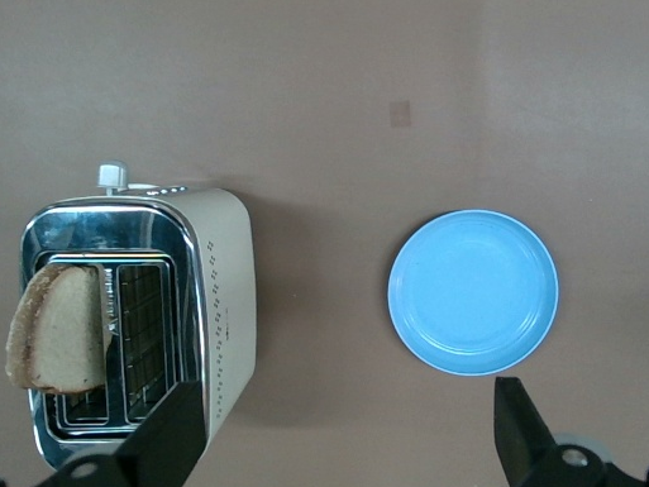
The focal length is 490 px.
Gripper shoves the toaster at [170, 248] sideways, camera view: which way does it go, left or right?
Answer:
left
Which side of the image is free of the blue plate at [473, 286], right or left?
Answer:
left
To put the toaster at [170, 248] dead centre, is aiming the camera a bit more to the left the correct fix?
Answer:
yes
